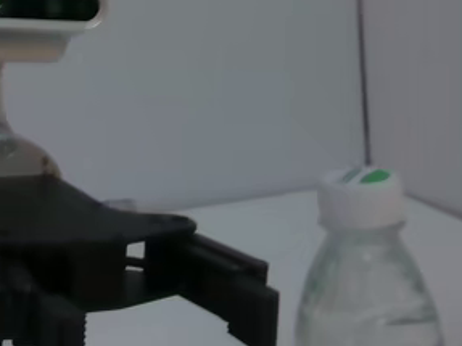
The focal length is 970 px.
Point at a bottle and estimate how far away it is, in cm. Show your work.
Pixel: (371, 343)
Edges: (301, 300), (432, 300)
Size in pixels = 432 - 301 = 131 px
True size ≈ 5.0 cm
Depth = focal length × true size / size in pixels = 970 × 5.0 / 131 = 37.0 cm
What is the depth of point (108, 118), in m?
0.969
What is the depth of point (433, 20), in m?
0.915
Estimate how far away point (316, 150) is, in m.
1.032
